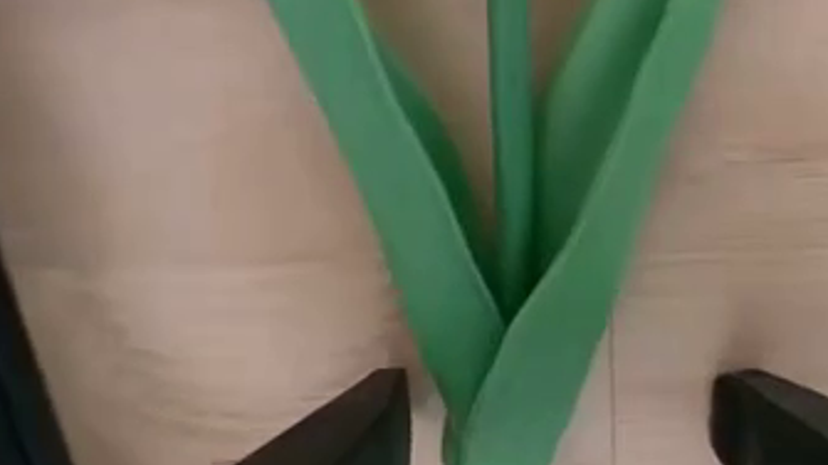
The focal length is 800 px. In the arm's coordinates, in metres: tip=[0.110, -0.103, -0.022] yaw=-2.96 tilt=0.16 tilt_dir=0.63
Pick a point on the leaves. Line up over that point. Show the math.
Leaves: pixel (512, 349)
Going straight down, the gripper lands at: (567, 407)
Gap right in the image ≈ -0.006 m
Gap up in the image ≈ 0.016 m
Image right, in the arm's axes = (cos(yaw), sin(yaw)) = (cos(-2.96), sin(-2.96)) = (-0.984, -0.181)
Image up, in the arm's axes = (-sin(yaw), cos(yaw)) = (0.181, -0.984)
Move = gap right × image right + gap up × image up = -0.006 × (-0.984, -0.181) + 0.016 × (0.181, -0.984) = (0.009, -0.015) m
Goal = tip + move = (0.110, -0.103) + (0.009, -0.015) = (0.119, -0.118) m
Length of the move = √(0.009² + (-0.015)²) = 0.017 m
Lined up already (within 0.02 m)? 0.017 < 0.02, so yes
